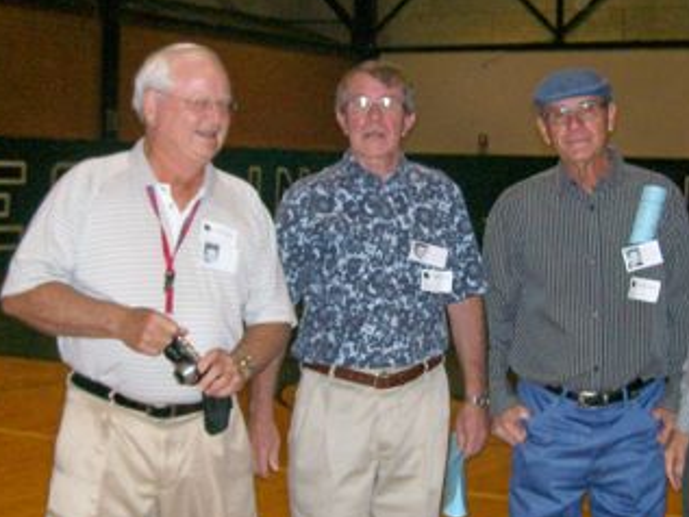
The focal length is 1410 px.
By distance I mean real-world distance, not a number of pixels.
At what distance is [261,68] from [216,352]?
16.9 m

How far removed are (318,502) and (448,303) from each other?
0.60 metres

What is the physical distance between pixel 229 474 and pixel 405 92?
40.9 inches

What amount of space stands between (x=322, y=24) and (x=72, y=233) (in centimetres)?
1847

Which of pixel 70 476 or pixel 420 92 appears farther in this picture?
pixel 420 92

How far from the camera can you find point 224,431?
10.4ft

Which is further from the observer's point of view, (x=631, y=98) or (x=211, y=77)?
(x=631, y=98)

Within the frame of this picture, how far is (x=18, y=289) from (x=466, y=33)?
18024 millimetres

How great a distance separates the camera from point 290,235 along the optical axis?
3.52 metres

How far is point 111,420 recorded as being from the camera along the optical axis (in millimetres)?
3095

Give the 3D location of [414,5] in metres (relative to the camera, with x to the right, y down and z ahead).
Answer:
(1.04, -3.79, 20.98)

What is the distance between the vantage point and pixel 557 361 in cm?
360

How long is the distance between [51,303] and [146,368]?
0.26 m

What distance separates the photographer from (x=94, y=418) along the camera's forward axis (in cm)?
311

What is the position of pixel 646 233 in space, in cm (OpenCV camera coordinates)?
(78, -6, 360)

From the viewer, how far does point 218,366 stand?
9.77 feet

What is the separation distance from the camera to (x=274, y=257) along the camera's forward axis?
3.34 metres

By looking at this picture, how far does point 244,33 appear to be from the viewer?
19.2 metres

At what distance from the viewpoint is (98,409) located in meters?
3.11

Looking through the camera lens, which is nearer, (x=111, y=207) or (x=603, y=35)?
(x=111, y=207)

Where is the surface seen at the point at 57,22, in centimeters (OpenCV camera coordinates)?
(-329, -270, 1620)
